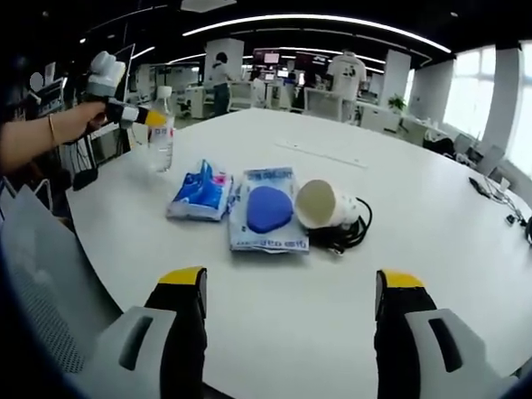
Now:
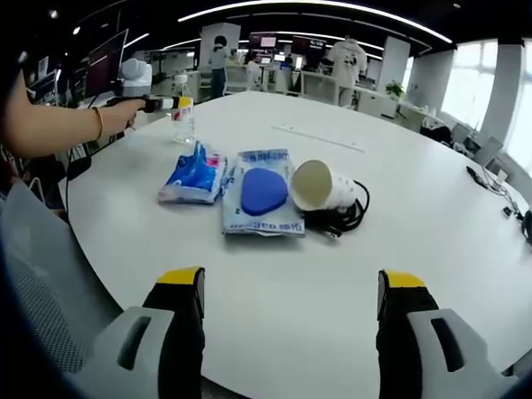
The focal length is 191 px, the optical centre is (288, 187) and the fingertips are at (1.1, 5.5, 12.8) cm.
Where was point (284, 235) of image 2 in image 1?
[290, 252]
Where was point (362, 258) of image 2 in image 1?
[365, 274]
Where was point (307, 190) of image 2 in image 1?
[311, 208]
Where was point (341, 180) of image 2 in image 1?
[344, 198]
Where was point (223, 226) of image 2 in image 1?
[230, 243]
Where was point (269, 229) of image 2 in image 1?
[275, 247]
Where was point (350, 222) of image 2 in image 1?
[352, 239]
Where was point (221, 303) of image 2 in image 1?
[226, 317]
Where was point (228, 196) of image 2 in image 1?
[234, 214]
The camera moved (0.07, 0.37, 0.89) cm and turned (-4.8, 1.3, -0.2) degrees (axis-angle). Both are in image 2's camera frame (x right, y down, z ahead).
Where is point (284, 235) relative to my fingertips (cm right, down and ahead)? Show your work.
In image 1: (290, 252)
Lens distortion: small
Without the rotation = (290, 252) rotated by (4.8, -1.3, 0.2) degrees = (285, 235)
Parallax in x = 285 - 284 = 1 px, too small to triangulate
Estimated depth ~ 22.6 cm
Right of the camera = (x - centre x) * depth / focal length = (284 - 288) * 22.6 / 191 = -0.5 cm
Down from the camera = (y - centre y) * depth / focal length = (235 - 187) * 22.6 / 191 = 5.7 cm
From the fingertips = (right, down, depth) - fingertips = (-0.5, 5.7, 22.6) - (1.1, 5.5, 12.8) = (-1.6, 0.2, 9.8) cm
Would closing now pinch that exact spot? no
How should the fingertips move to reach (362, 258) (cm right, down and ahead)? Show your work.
In image 1: (365, 274)
Lens distortion: too large to triangulate
Estimated depth ~ 23.0 cm
Right of the camera ~ 9.9 cm
Down from the camera ~ 9.6 cm
From the fingertips = (right, down, depth) - fingertips = (9.9, 9.6, 23.0) - (1.1, 5.5, 12.8) = (8.8, 4.1, 10.2) cm
Would closing now pinch that exact spot? no
